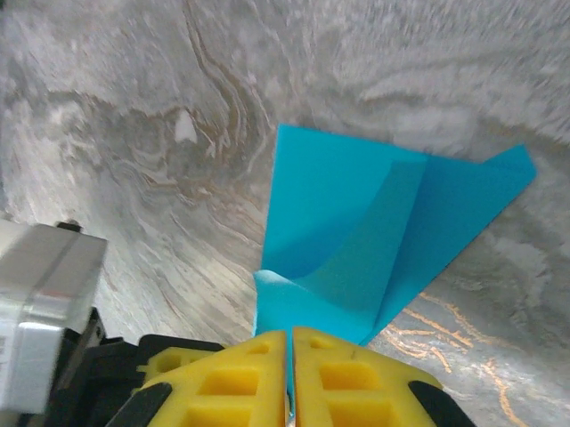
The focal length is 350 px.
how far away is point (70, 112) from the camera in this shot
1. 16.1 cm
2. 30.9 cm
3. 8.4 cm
2
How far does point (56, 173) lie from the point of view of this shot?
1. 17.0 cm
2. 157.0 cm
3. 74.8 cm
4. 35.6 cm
4
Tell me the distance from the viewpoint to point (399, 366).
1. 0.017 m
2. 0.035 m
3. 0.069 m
3
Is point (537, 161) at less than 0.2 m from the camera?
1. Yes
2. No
1
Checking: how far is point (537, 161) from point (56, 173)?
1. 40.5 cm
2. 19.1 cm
1
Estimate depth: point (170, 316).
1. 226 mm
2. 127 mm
1
